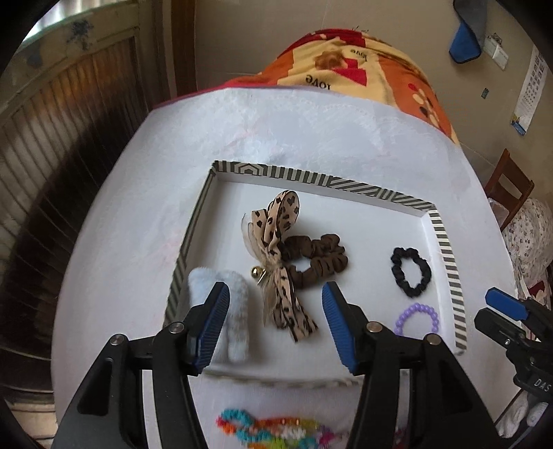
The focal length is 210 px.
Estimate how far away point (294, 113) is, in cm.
30.2
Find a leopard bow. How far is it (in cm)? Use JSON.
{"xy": [268, 225], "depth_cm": 20.3}
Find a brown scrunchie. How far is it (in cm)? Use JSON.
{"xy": [327, 256], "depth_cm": 21.1}
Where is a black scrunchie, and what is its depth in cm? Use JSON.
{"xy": [400, 253], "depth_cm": 23.4}
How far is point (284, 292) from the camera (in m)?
0.19
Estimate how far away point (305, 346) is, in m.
0.18
